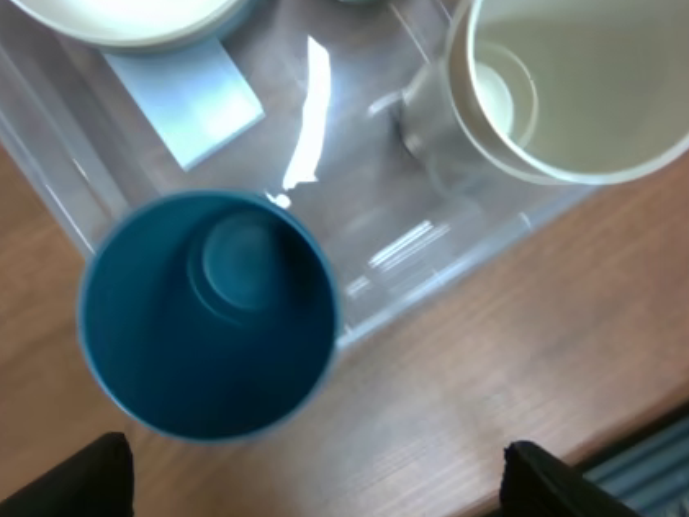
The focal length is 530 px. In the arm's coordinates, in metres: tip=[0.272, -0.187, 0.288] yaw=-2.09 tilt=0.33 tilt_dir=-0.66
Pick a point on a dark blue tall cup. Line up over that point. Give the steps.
Dark blue tall cup: pixel (210, 308)
Spot straight below the gripper: (302, 273)
Gap right in the image ≈ -0.063 m
Gap up in the image ≈ -0.025 m
Image right, in the arm's axes = (cos(yaw), sin(yaw)) = (cos(-2.09), sin(-2.09)) = (-0.496, -0.868)
Image up, in the arm's axes = (-sin(yaw), cos(yaw)) = (0.868, -0.496)
Move = gap right · image right + gap up · image up = -0.063 · (-0.496, -0.868) + (-0.025) · (0.868, -0.496) = (0.010, 0.067) m
New position = tip + move = (0.272, -0.187) + (0.010, 0.067) = (0.282, -0.120) m
Length of the move = √(0.010² + 0.067²) = 0.068 m
Lined up to begin with (within 0.02 m)? 0.068 ≥ 0.02, so no
